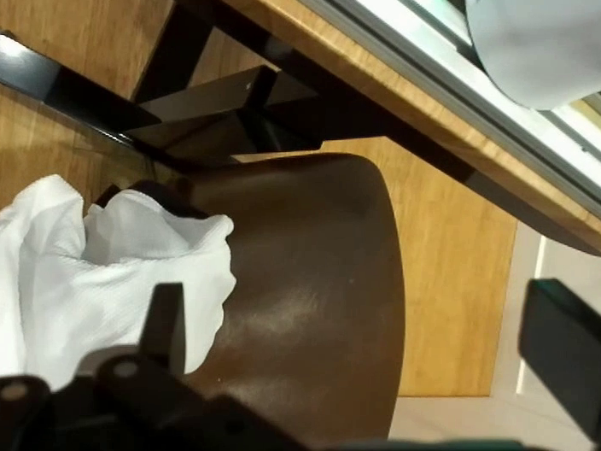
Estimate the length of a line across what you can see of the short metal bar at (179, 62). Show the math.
Real size ≈ 8.2 cm
Edge pixels: (153, 51), (194, 69)
Size in pixels = sqrt((194 - 153)^2 + (69 - 51)^2) = 45 px
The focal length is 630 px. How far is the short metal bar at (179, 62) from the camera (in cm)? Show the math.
Depth = focal length * real size / size in pixels = 630 * 8.2 / 45 = 114.8 cm
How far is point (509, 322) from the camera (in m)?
1.73
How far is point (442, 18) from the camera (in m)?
0.39
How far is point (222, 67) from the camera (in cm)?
130.7
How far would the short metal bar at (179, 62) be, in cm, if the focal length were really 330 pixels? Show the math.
Depth = focal length * real size / size in pixels = 330 * 8.2 / 45 = 60.1 cm
